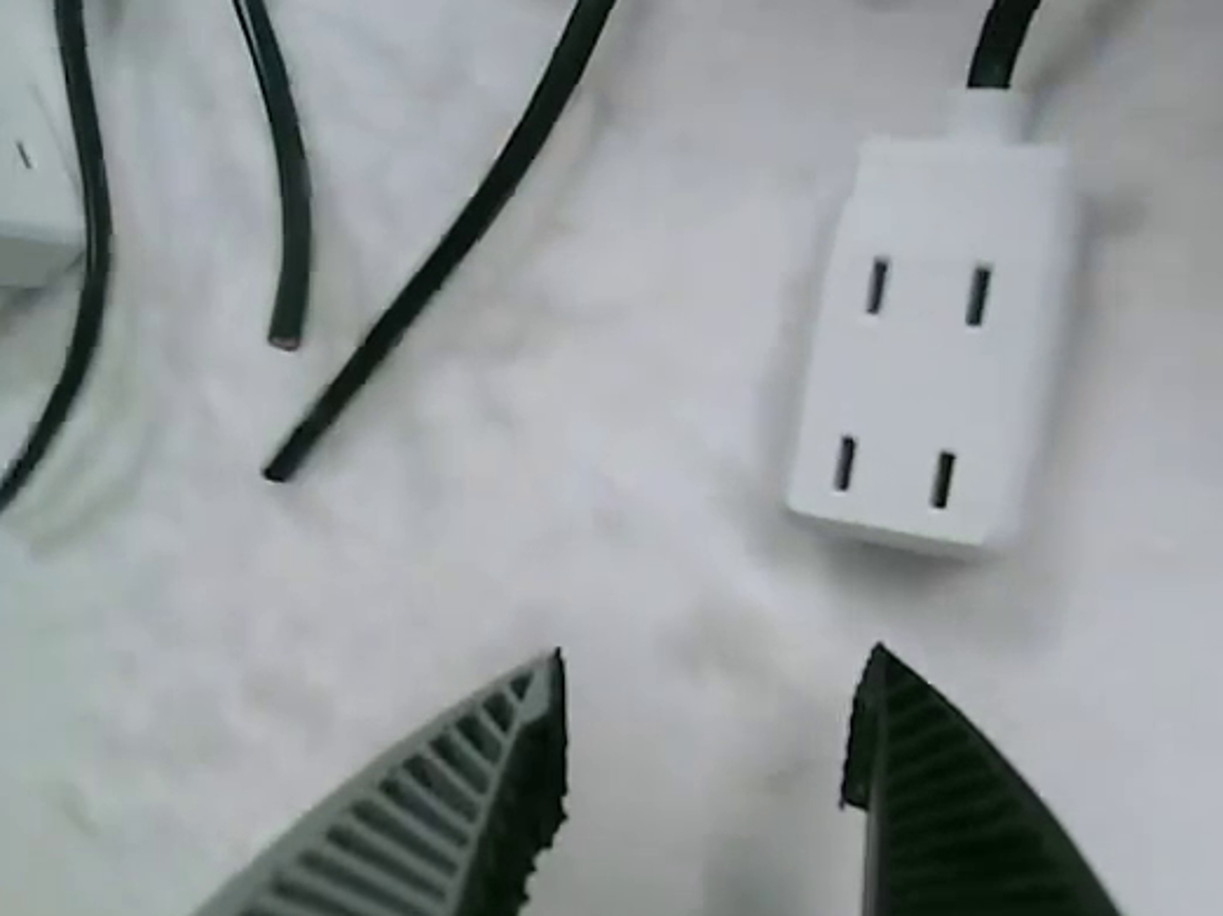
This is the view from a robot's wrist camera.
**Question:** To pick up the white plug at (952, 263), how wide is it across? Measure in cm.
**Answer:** 2.9 cm

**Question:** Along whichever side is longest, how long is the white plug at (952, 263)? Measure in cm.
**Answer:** 5.6 cm

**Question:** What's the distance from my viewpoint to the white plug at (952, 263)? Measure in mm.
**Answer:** 124 mm

